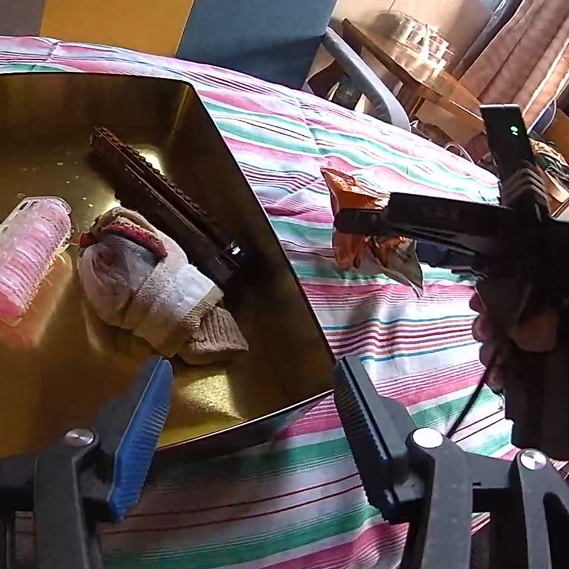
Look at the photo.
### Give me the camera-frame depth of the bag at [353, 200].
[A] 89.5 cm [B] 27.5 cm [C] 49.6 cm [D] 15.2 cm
B

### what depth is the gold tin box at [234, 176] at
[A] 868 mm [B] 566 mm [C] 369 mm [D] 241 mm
D

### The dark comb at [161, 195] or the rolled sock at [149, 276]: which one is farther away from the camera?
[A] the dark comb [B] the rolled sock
A

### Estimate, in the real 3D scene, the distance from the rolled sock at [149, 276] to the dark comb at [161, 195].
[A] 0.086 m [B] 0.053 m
A

